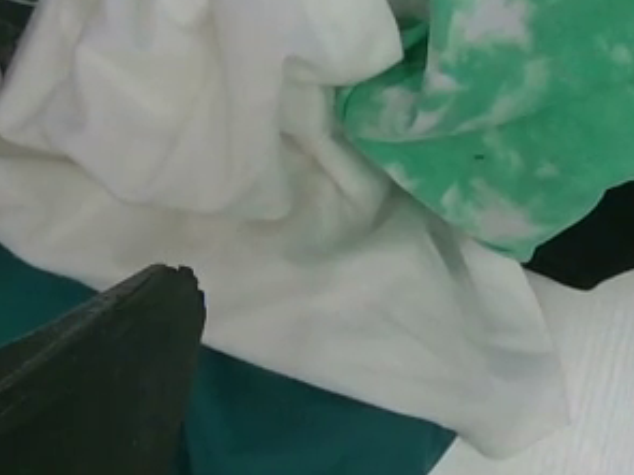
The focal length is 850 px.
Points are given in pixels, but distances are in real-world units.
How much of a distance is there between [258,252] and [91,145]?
5.8 centimetres

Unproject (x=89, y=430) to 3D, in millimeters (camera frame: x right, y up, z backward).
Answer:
(-28, -24, -112)

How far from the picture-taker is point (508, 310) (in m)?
0.305

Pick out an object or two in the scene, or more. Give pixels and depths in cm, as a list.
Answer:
- teal cloth (246,450): 25.3 cm
- white cloth (203,82): 22.3 cm

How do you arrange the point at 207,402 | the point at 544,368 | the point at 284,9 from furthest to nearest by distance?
1. the point at 544,368
2. the point at 207,402
3. the point at 284,9

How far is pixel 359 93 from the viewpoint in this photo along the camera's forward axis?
0.238 meters

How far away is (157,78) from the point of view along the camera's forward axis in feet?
0.725

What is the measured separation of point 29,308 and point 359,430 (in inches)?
4.29

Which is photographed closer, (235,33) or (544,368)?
(235,33)

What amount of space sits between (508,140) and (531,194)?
0.019 m

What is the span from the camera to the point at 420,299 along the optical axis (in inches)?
10.45

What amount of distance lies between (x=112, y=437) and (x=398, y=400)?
5.87 inches

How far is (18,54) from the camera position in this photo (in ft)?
0.748

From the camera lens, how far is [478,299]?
29.7 cm

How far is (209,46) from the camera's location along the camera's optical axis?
22.2cm

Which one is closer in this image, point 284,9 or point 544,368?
point 284,9

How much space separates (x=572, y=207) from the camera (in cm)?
25.0

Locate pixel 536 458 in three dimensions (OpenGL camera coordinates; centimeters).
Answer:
(8.7, -8.8, -33.0)
